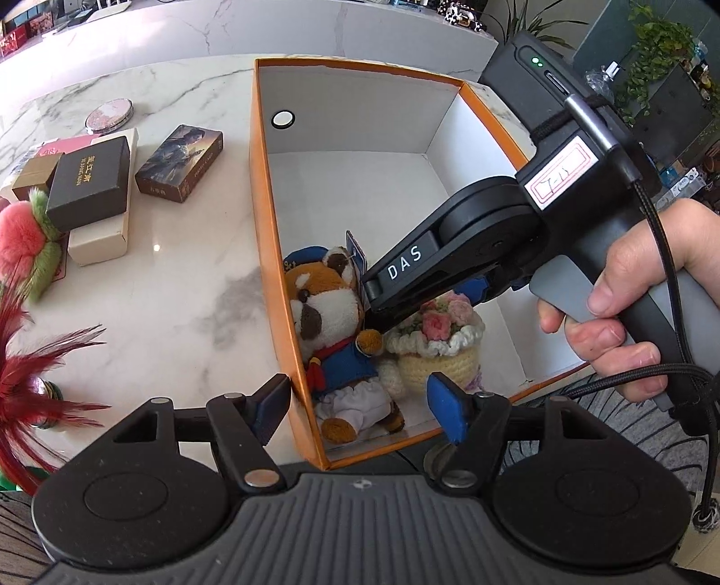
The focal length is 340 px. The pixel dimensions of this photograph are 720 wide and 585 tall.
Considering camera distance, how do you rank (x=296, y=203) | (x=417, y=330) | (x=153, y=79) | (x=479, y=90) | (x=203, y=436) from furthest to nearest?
(x=479, y=90) → (x=153, y=79) → (x=296, y=203) → (x=417, y=330) → (x=203, y=436)

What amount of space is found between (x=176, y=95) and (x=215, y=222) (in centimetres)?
24.0

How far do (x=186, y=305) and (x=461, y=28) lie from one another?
1.560m

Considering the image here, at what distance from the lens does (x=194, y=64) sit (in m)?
0.369

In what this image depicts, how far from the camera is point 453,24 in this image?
1.063 metres

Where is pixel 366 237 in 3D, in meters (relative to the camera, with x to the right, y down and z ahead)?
(0.002, -0.056, 0.291)

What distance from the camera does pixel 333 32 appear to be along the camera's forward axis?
3.405 feet

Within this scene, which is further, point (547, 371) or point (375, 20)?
point (375, 20)

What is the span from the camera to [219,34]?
36.06 inches

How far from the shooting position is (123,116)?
281mm

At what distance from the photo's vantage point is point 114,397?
0.189m

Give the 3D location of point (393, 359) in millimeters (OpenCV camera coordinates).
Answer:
(18, 34, 198)

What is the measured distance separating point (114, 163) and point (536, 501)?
307 millimetres

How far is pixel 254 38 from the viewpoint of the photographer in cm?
98.2

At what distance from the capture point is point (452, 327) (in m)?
0.188

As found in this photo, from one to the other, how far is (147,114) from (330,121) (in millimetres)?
243

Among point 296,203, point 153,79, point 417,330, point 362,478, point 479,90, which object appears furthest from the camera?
point 479,90

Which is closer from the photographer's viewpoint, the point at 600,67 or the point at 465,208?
the point at 465,208

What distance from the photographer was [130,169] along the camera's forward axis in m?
0.243

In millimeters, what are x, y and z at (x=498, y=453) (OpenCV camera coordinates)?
(32, 36, 68)

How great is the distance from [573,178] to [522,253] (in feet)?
0.158

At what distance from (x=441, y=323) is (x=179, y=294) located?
195 mm

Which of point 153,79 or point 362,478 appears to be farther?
point 153,79
